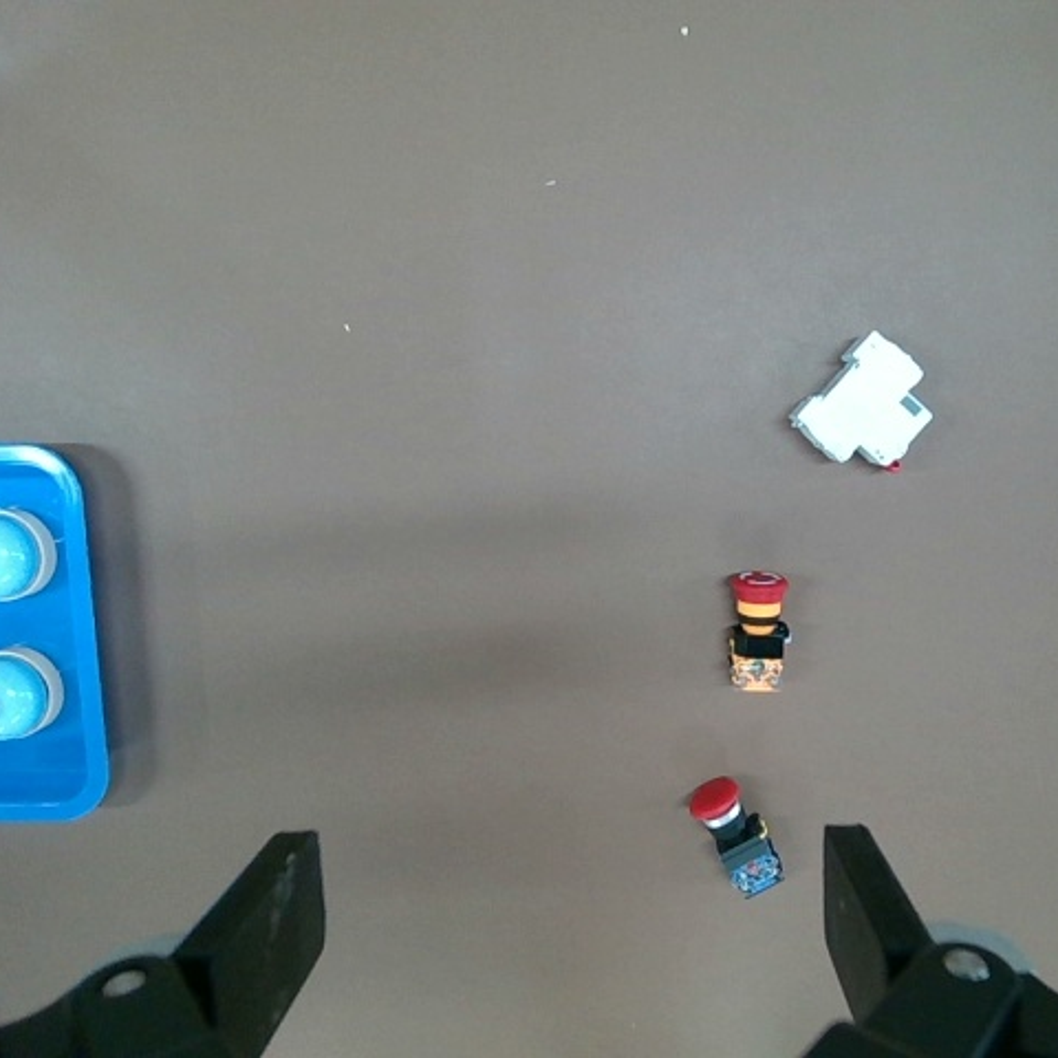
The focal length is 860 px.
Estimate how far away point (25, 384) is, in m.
0.583
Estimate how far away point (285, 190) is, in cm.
56.4
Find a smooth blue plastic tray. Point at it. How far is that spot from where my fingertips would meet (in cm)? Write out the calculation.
Where the fingertips would meet: at (572, 843), depth ≈ 16.4 cm
Smooth blue plastic tray: at (54, 772), depth ≈ 61.6 cm
Ahead = object depth - fingertip depth = 61.6 - 16.4 = 45.2 cm
Right of the fingertips ≈ -40.8 cm
Down from the fingertips ≈ 11.6 cm
Straight-line distance = sqrt(ahead^2 + right^2 + down^2) = sqrt(45.2^2 + (-40.8)^2 + 11.6^2) = 62.0 cm
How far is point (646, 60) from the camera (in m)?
0.550
